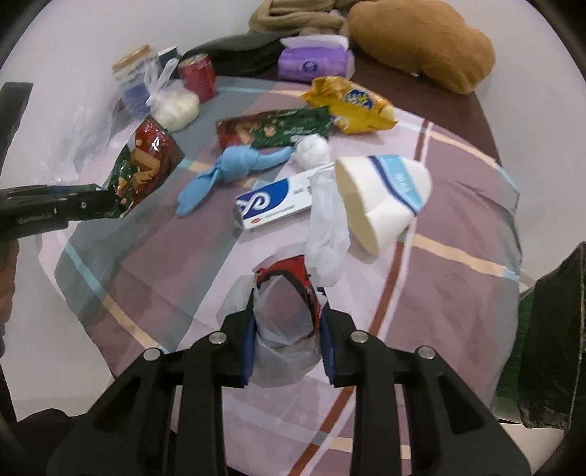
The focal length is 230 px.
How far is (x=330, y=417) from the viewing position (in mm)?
140

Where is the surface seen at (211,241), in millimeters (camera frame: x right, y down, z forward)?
(-80, 4, 218)

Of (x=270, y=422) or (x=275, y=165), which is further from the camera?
(x=275, y=165)

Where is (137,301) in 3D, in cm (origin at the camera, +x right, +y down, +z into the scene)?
(-16.3, 6.8, 19.2)

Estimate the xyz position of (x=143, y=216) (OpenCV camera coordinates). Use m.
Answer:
(-0.185, -0.027, 0.240)

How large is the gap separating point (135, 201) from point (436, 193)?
1.067 feet

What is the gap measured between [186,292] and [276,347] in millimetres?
139

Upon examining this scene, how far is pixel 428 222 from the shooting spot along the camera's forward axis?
21.2 cm

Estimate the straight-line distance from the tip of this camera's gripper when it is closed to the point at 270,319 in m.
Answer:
0.038

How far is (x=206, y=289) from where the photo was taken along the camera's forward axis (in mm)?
197

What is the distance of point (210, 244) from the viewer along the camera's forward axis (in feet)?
0.712

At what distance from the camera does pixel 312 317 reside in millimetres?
93

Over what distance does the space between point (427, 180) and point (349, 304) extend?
0.451 feet

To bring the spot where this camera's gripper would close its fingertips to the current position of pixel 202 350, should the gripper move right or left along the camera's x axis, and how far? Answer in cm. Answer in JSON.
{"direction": "left", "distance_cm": 3.1}

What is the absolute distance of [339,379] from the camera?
0.062 metres

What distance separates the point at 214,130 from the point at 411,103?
0.359m

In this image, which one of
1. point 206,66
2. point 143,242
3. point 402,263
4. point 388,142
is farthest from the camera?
point 206,66

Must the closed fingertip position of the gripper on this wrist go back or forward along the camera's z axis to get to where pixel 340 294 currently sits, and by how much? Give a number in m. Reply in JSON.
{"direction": "forward", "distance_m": 0.059}

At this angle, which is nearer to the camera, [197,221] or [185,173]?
[197,221]

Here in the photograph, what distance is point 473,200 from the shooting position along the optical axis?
21.8cm

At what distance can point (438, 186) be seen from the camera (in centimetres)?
23.1

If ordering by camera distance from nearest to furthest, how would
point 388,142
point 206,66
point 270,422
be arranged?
point 270,422 < point 388,142 < point 206,66

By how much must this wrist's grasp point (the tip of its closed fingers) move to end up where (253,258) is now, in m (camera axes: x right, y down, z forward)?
(-0.036, -0.018, 0.078)

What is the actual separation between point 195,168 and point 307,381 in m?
0.274

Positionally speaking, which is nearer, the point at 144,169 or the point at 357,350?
the point at 357,350

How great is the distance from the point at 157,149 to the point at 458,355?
335mm

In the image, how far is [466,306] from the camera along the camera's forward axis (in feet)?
0.545
